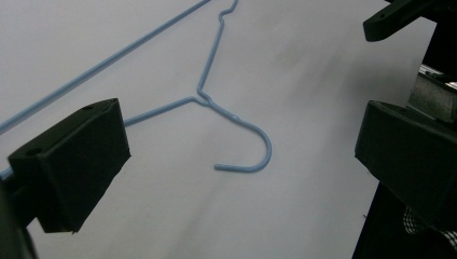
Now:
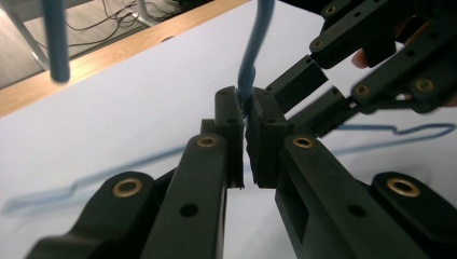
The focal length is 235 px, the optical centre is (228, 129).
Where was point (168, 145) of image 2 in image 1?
[112, 45]
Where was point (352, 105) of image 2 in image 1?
moved
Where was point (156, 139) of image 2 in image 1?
[99, 40]
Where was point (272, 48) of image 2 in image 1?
out of view
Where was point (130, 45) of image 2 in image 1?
out of view
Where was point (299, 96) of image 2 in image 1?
moved
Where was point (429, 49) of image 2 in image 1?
moved
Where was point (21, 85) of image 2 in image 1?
out of view
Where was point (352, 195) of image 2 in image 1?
on the gripper
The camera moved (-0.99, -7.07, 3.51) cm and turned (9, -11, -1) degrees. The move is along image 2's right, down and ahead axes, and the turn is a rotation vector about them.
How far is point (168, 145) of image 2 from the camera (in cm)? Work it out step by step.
In image 1: (112, 45)
Lens distortion: small
Corrected for the turn = (112, 45) rotated by (-9, 11, 1) degrees = (168, 88)
Parallax in y = 88 - 145 = -57 px
Pixels from centre = 88 - 129 = -41 px
Depth = (focal length * move down - pixels from centre * move ahead) / parallax = (235 * (-7.07) - (-41) * 3.51) / (-57) = (-1661.45 - (-143.91)) / (-57) = -1517.54 / (-57) = 26.6 cm
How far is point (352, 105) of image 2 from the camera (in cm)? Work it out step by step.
In image 1: it moved, so can't triangulate
Depth by eye: about 11.8 cm
